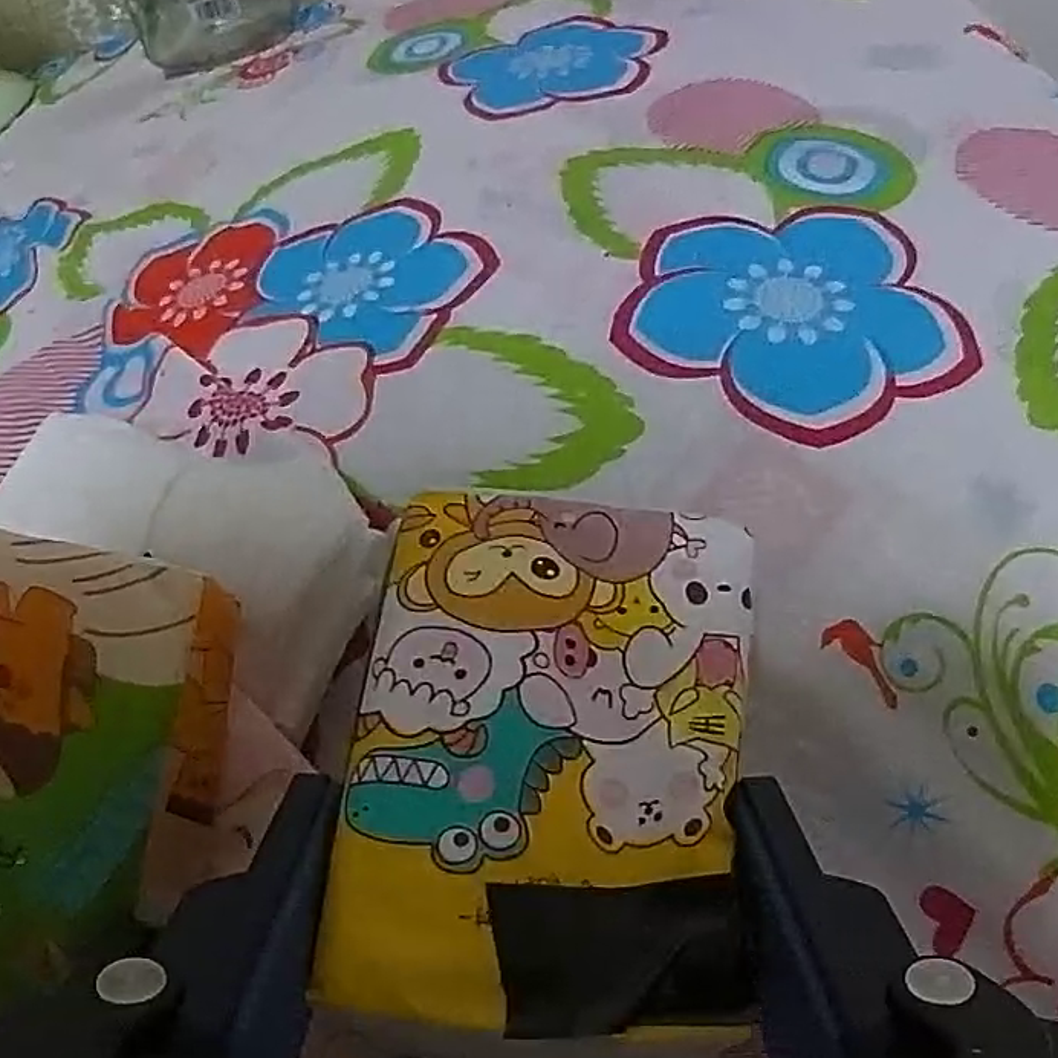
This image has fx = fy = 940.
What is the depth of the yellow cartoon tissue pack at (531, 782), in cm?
10.9
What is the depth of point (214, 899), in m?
0.09
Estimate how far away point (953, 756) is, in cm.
13.1
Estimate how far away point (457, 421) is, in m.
0.20
